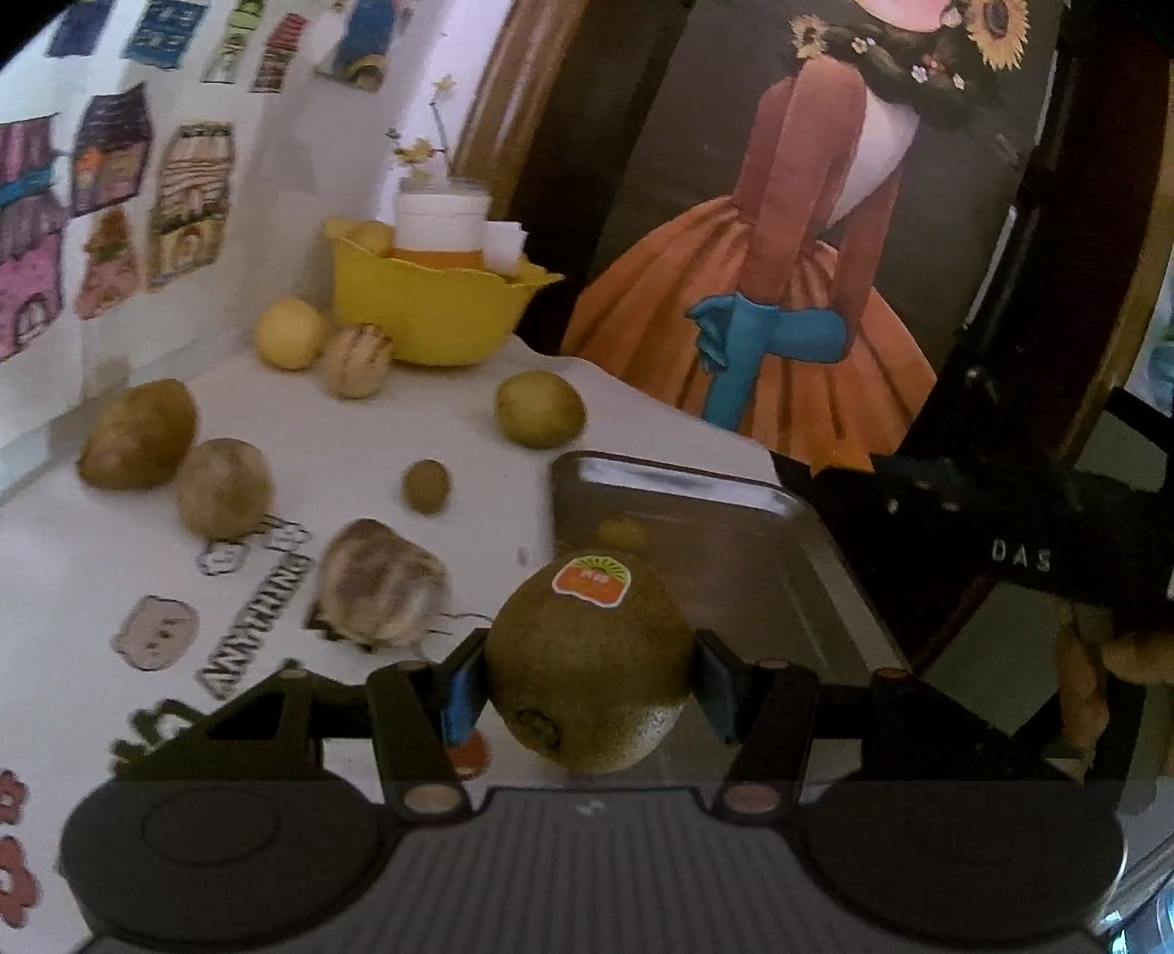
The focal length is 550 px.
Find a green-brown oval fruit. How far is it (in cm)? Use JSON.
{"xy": [588, 650], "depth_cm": 12.4}
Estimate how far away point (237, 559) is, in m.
0.210
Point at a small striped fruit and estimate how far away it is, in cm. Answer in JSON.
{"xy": [356, 362], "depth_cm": 34.3}
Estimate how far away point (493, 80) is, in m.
0.428
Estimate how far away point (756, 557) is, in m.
0.357
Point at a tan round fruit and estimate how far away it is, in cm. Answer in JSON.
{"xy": [226, 485], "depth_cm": 20.0}
